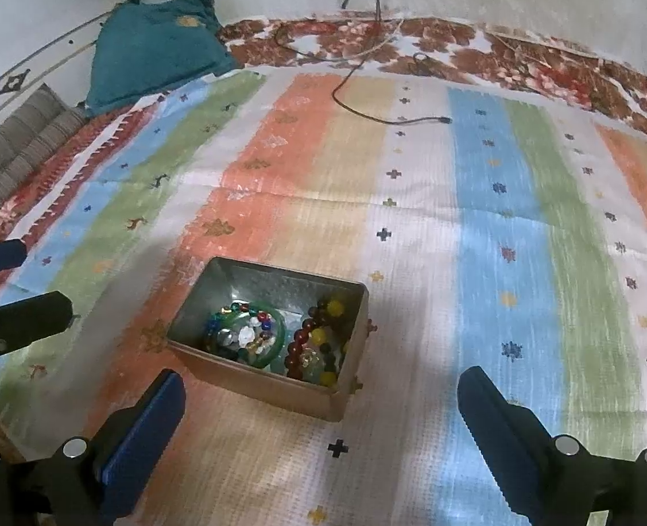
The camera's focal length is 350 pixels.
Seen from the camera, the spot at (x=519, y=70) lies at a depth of 0.681 metres.
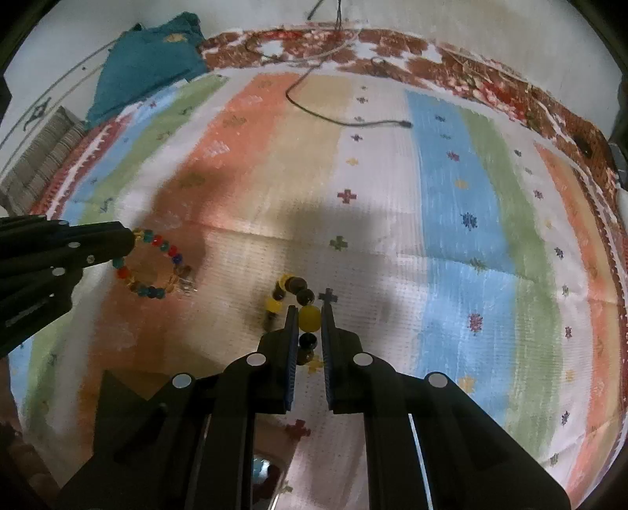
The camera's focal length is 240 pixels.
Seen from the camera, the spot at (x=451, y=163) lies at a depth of 0.278 metres.
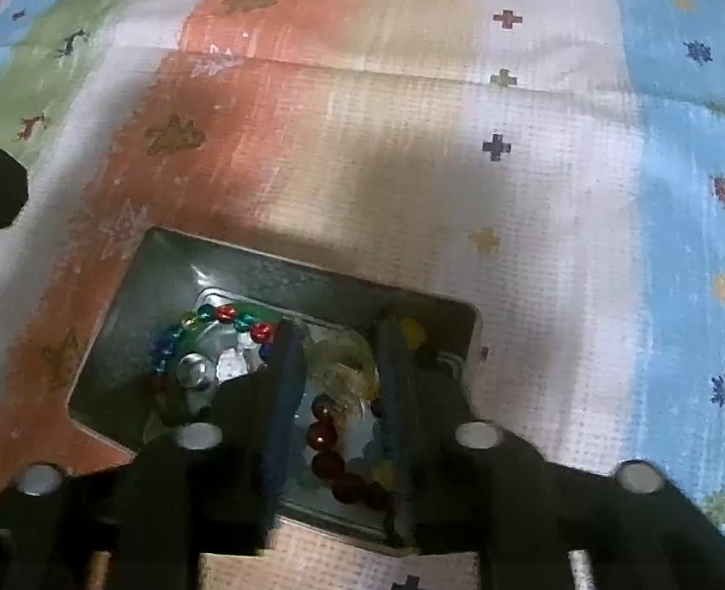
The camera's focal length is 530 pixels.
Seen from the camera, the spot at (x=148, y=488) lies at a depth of 0.071 metres.
